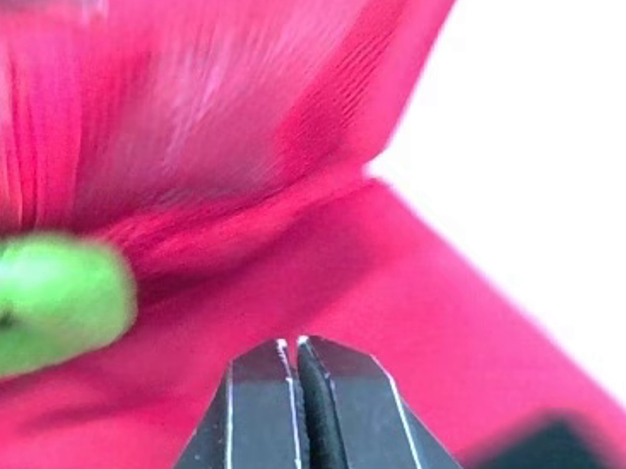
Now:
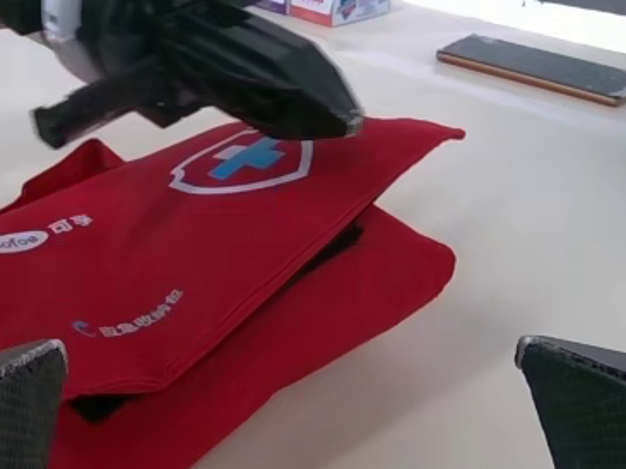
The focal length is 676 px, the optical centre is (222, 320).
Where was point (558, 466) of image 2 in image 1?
on the gripper
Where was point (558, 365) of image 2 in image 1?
on the gripper
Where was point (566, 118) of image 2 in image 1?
out of view
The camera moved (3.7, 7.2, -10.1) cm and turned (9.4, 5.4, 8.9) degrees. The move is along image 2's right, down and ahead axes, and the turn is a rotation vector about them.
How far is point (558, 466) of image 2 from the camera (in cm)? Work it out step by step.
In image 1: it moves with the camera, so can't triangulate
Depth by eye ≈ 9.3 cm
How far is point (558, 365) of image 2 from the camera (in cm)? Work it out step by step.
In image 1: it moves with the camera, so can't triangulate
Depth by eye ≈ 9.2 cm
